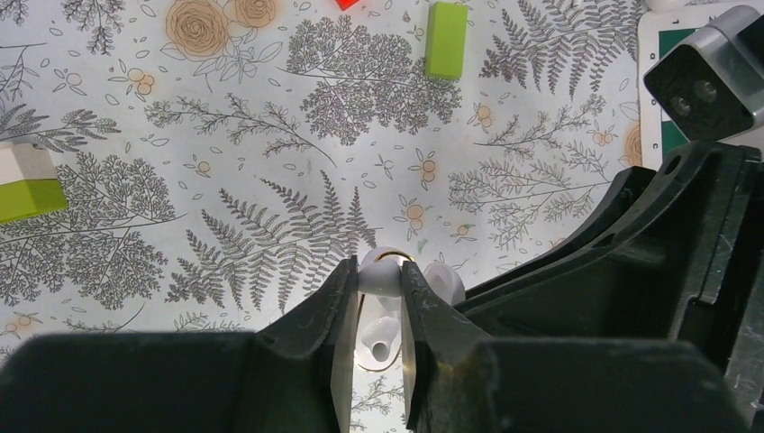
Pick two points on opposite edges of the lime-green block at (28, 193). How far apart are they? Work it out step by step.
Actual size ≈ 2.1 cm
Edge pixels: (26, 181), (34, 216)
Apparent size = sqrt((34 - 26)^2 + (216 - 181)^2) = 36 px
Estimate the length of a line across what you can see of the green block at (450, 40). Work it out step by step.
Actual size ≈ 2.7 cm
Edge pixels: (427, 38), (464, 42)
Apparent size = sqrt((464 - 427)^2 + (42 - 38)^2) = 37 px
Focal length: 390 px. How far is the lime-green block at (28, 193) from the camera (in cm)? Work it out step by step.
Distance = focal length * actual size / apparent size = 390 * 2.1 / 36 = 22.8 cm
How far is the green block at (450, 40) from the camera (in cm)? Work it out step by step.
Distance = focal length * actual size / apparent size = 390 * 2.7 / 37 = 28.5 cm
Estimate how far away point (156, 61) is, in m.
0.26
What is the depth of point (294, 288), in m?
0.29
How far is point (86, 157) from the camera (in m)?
0.26
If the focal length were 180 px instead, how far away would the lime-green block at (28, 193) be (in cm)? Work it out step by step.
Distance = focal length * actual size / apparent size = 180 * 2.1 / 36 = 10.5 cm
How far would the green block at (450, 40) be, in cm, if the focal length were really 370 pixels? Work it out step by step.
Distance = focal length * actual size / apparent size = 370 * 2.7 / 37 = 27.0 cm
